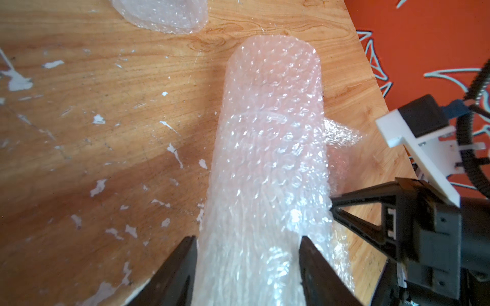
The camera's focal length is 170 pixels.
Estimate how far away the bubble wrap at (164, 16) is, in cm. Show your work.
Actual size ~ 8.0 cm
Edge pixels: (123, 16), (207, 16)
Size in the image = 207 - 123 = 84 px
Depth = focal length * actual size / size in the image = 170 * 8.0 / 84 = 16.2 cm
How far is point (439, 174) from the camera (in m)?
0.144
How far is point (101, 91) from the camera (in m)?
0.125
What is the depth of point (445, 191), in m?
0.138
